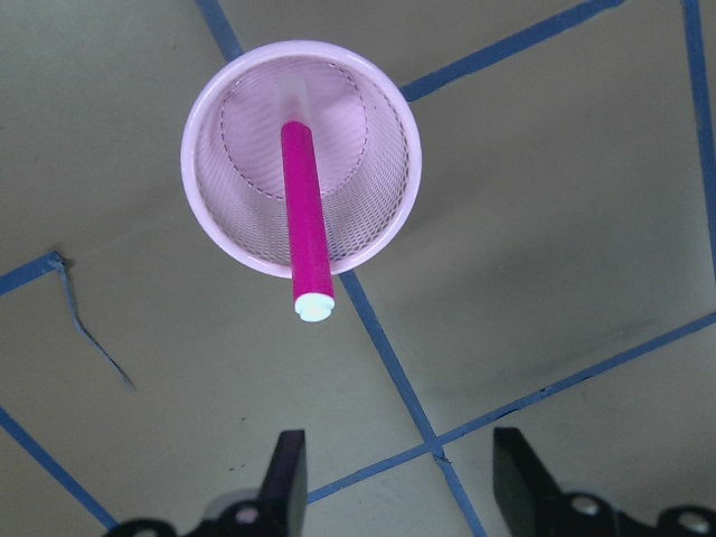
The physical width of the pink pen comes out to 0.6 in.
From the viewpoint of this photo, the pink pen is 7.1 in away.
